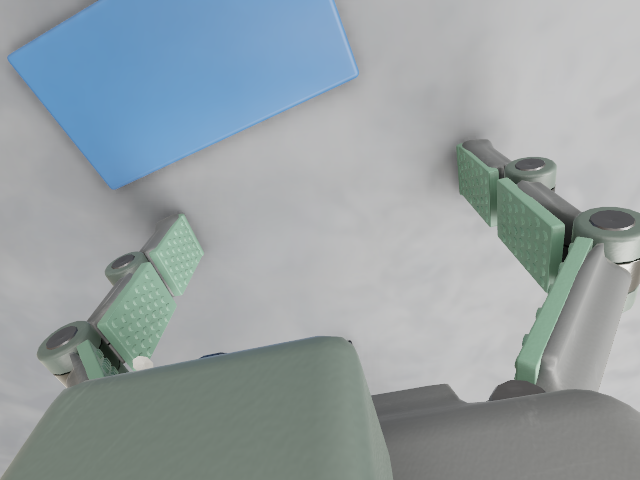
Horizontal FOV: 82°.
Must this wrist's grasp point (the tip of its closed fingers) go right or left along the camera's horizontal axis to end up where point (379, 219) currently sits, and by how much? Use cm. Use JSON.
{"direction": "right", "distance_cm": 2.9}

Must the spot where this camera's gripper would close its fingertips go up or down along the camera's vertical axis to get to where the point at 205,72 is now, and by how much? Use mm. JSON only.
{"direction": "up", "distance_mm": 48}

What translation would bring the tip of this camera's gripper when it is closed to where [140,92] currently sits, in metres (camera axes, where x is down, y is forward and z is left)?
(-0.042, -0.028, 0.070)

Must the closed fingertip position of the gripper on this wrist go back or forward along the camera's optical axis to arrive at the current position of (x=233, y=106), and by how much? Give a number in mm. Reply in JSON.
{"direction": "back", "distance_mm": 25}

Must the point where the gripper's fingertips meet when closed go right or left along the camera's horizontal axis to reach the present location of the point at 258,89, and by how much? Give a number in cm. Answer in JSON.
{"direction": "left", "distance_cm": 2.4}

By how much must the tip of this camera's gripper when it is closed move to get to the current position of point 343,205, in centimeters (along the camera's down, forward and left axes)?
(-0.1, 0.5, -1.1)

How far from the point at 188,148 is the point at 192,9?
5.1 centimetres

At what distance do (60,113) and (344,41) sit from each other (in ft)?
0.380

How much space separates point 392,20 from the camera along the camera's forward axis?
0.136 metres

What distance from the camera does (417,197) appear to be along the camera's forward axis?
175 mm

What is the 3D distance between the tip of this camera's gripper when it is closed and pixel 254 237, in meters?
0.039

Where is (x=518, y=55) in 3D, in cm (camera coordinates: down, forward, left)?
(-7.2, 14.3, -7.7)

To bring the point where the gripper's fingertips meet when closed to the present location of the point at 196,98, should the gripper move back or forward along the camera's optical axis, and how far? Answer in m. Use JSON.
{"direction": "back", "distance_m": 0.027}

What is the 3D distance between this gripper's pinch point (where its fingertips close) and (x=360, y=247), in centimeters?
3.3

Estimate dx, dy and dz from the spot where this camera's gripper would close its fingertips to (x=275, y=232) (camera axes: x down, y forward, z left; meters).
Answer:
(0.011, 0.013, 0.022)

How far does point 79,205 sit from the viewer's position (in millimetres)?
176

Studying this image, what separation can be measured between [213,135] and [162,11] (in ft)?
0.148

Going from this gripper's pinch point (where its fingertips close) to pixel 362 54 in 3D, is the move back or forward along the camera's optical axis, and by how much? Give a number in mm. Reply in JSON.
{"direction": "back", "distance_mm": 29}

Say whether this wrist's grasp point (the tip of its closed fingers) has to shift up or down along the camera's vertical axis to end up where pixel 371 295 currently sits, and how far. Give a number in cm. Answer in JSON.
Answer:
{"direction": "down", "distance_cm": 4.6}

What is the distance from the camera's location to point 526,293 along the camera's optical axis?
0.206 m
